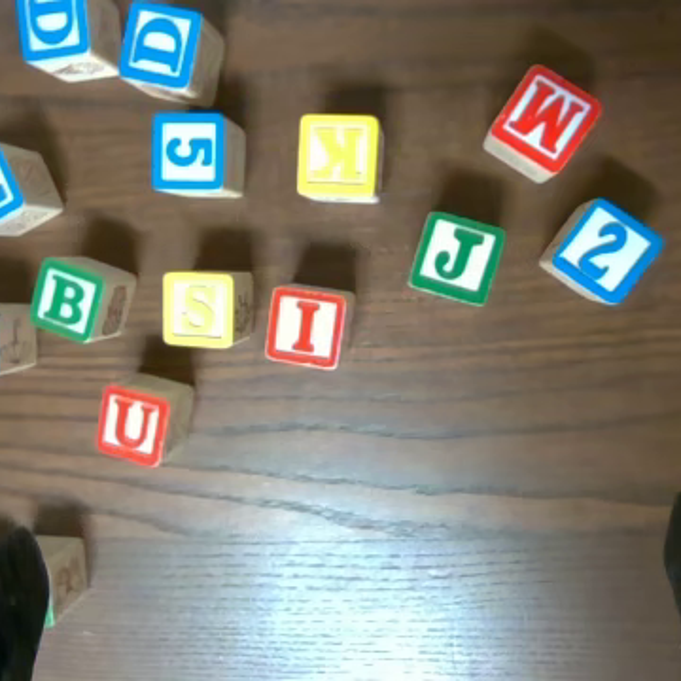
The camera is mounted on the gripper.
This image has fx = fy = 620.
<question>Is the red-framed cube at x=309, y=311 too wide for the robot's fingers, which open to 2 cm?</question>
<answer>Yes.</answer>
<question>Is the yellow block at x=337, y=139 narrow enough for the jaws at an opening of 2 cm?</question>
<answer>No.</answer>
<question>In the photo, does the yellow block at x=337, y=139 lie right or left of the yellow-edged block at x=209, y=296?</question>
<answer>right</answer>
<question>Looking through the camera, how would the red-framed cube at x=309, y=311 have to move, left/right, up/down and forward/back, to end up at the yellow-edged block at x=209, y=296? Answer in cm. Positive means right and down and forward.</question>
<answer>[-4.1, -0.6, 0.6]</answer>
